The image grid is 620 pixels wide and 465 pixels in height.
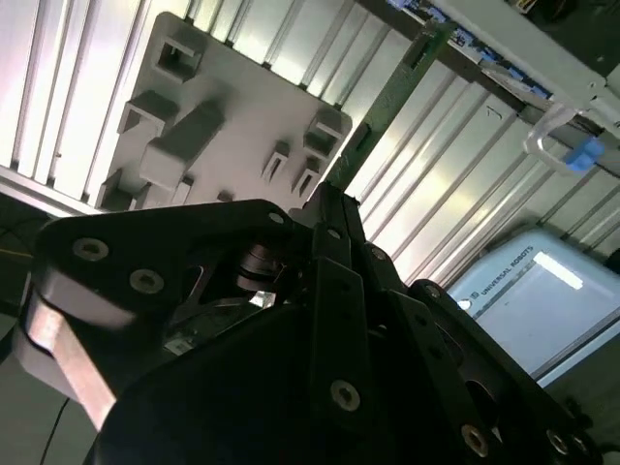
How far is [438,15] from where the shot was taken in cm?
21.7

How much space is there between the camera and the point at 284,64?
1.201 ft

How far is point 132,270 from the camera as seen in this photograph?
0.245ft

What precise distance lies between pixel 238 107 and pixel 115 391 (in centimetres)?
35.4

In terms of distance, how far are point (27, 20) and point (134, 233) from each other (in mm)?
398

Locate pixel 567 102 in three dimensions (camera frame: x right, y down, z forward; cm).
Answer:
(15.2, -7.5, 22.3)

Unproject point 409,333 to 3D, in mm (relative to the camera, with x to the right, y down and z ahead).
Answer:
(24, 24, 90)

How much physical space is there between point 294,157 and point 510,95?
0.728ft

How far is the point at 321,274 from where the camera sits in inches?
3.78

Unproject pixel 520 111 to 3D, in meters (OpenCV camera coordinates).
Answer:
(0.211, -0.117, 0.378)

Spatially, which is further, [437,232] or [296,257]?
[437,232]

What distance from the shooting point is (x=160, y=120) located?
35.1 centimetres

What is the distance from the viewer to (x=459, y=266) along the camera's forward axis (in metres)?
0.48

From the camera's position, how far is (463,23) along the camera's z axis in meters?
0.20

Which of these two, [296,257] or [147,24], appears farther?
[147,24]

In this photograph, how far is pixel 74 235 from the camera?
0.07m

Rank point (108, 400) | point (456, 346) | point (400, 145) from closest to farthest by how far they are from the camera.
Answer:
point (108, 400) → point (456, 346) → point (400, 145)

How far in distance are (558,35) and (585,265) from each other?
0.952 ft

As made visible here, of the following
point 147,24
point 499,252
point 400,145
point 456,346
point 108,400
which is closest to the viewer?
point 108,400

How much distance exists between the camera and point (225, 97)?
378 millimetres

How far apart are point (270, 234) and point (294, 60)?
30.2 centimetres

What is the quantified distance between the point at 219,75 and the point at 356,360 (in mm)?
353

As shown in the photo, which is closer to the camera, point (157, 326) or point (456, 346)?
point (157, 326)
